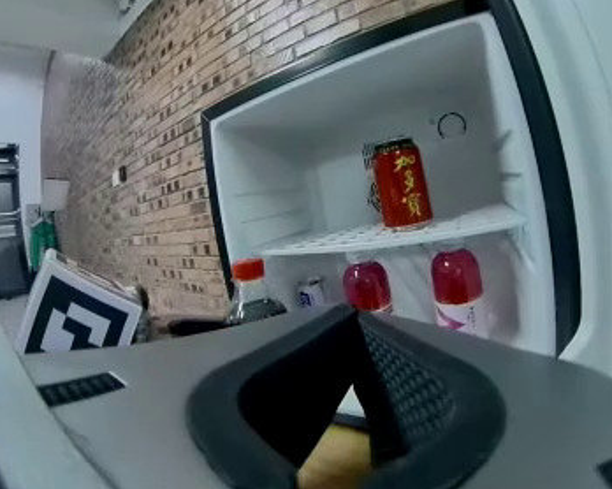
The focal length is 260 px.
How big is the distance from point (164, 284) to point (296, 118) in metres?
1.384

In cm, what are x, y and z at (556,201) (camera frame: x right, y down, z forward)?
(15.9, -1.9, 12.3)

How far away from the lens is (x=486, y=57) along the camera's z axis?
17.3cm

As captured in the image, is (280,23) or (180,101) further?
(180,101)

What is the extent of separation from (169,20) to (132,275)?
61.56 inches

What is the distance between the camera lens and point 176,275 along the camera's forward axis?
1.349 metres

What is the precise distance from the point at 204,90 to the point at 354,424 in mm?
1146

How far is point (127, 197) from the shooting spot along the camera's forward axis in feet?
5.152

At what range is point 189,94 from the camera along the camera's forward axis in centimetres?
101.4

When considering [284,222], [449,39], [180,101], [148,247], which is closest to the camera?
[449,39]

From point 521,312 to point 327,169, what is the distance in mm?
417

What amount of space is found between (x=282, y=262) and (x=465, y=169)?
33.7 centimetres

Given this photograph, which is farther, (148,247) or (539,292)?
(148,247)

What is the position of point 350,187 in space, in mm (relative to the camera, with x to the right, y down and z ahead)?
(82, -105, 483)

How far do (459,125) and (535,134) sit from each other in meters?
0.260

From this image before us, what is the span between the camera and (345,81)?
269 millimetres

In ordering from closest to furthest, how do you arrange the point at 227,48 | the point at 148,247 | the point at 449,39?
the point at 449,39, the point at 227,48, the point at 148,247

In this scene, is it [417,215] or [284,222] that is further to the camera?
[284,222]

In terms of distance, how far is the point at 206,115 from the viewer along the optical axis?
0.368m

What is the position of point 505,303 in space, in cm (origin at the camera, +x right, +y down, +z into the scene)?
(30.7, 11.1, 35.7)

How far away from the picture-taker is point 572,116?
0.089 meters

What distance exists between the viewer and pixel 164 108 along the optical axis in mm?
1146

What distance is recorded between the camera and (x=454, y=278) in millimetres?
307
